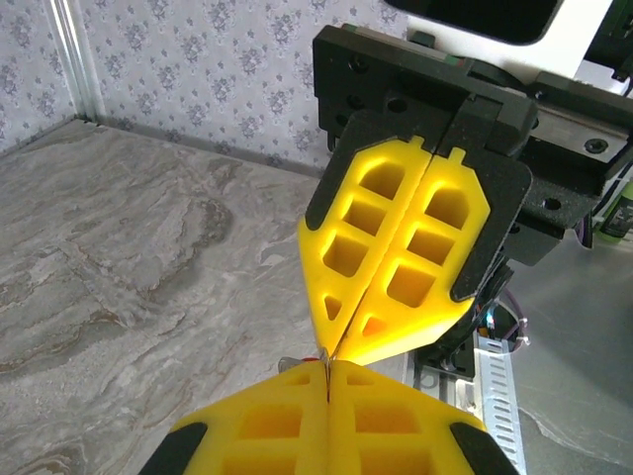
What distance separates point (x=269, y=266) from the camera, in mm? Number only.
547
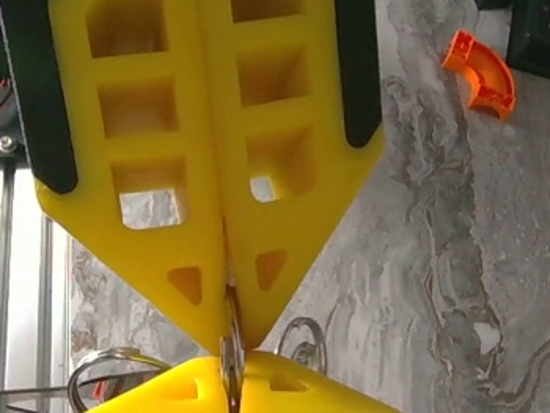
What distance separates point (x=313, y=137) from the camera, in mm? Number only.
88
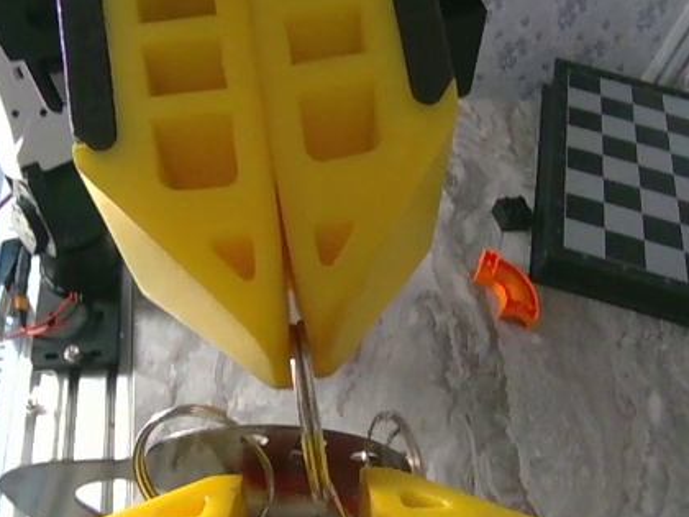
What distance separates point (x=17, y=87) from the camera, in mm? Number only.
411
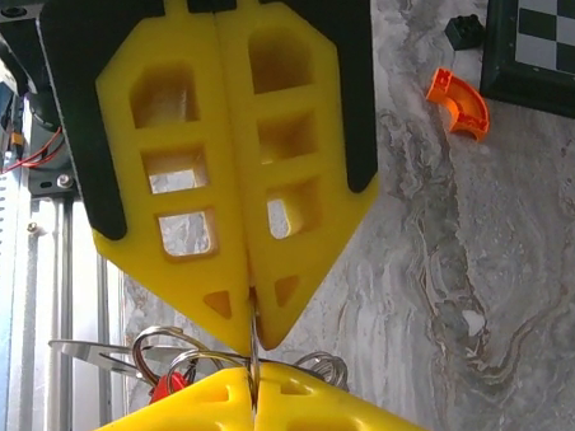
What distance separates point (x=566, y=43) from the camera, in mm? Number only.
533
